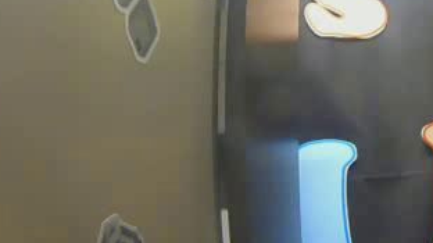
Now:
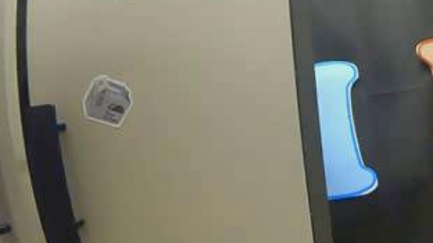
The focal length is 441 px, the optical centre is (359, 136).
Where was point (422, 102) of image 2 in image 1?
[423, 188]
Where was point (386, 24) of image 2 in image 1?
[392, 100]
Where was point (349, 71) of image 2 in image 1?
[346, 152]
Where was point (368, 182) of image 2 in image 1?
out of view
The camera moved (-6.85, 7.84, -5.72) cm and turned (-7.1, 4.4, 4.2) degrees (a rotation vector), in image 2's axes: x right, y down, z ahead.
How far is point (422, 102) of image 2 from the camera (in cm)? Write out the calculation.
In image 1: (423, 188)
Lens distortion: too large to triangulate
Estimated depth ≈ 88.3 cm
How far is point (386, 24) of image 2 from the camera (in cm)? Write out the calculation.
In image 1: (392, 100)
Lens distortion: too large to triangulate
Estimated depth ≈ 89.4 cm
